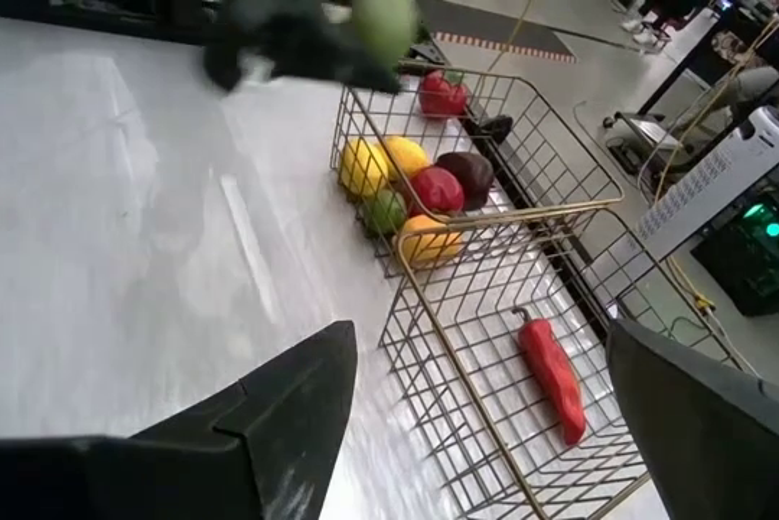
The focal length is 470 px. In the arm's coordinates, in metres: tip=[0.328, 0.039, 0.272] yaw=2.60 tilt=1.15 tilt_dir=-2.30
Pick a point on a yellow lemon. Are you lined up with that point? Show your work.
Yellow lemon: pixel (361, 163)
Spot straight below the gripper: below the image
Error right in the image ≈ -0.006 m
Error up in the image ≈ 0.361 m
Image right, in the arm's axes = (cos(yaw), sin(yaw)) = (cos(2.60), sin(2.60)) = (-0.857, 0.516)
Image up, in the arm's axes = (-sin(yaw), cos(yaw)) = (-0.516, -0.857)
Move = error right × image right + error up × image up = -0.006 × (-0.857, 0.516) + 0.361 × (-0.516, -0.857) = (-0.181, -0.312) m
Goal = tip + move = (0.328, 0.039) + (-0.181, -0.312) = (0.147, -0.273) m
Length of the move = √((-0.181)² + (-0.312)²) = 0.361 m
Lined up (within 0.02 m)? 0.361 ≥ 0.02, so no
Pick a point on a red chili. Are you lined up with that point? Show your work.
Red chili: pixel (551, 374)
Spot straight below the gripper: below the image
Error right in the image ≈ 0.218 m
Error up in the image ≈ 0.172 m
Image right, in the arm's axes = (cos(yaw), sin(yaw)) = (cos(2.60), sin(2.60)) = (-0.857, 0.516)
Image up, in the arm's axes = (-sin(yaw), cos(yaw)) = (-0.516, -0.857)
Move = error right × image right + error up × image up = 0.218 × (-0.857, 0.516) + 0.172 × (-0.516, -0.857) = (-0.276, -0.035) m
Goal = tip + move = (0.328, 0.039) + (-0.276, -0.035) = (0.052, 0.004) m
Length of the move = √((-0.276)² + (-0.035)²) = 0.278 m
Lined up (within 0.02 m)? 0.278 ≥ 0.02, so no
